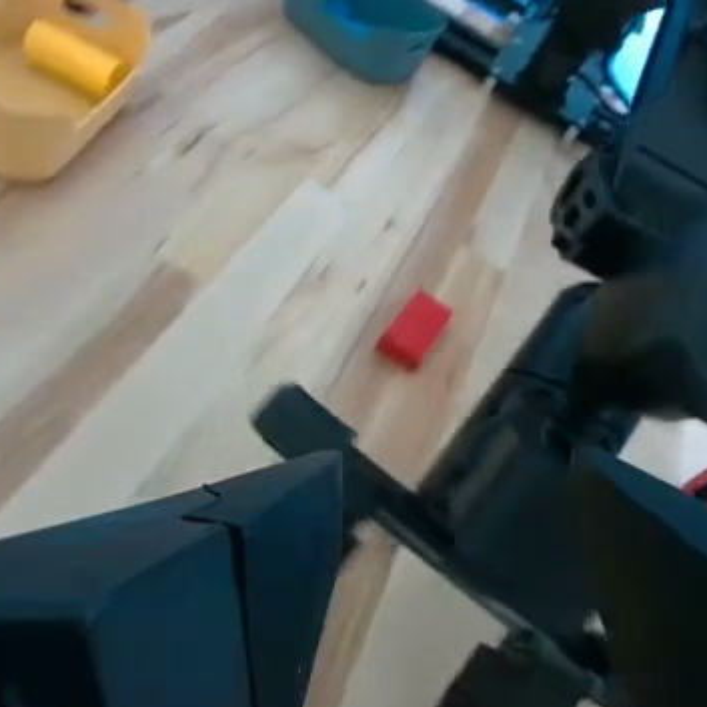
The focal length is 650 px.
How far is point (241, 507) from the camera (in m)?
0.073
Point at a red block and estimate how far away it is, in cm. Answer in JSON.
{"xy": [411, 337], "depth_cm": 42.8}
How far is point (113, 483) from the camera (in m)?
0.309
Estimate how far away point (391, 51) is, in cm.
60.3
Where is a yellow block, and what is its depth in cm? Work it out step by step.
Pixel: (63, 53)
Edge pixels: (24, 36), (116, 84)
Apparent span = √((116 - 24)² + (84 - 36)²) = 104 px
Real span ≈ 6.6 cm
Depth = focal length · real span / apparent span = 650 · 6.6 / 104 = 41.2 cm
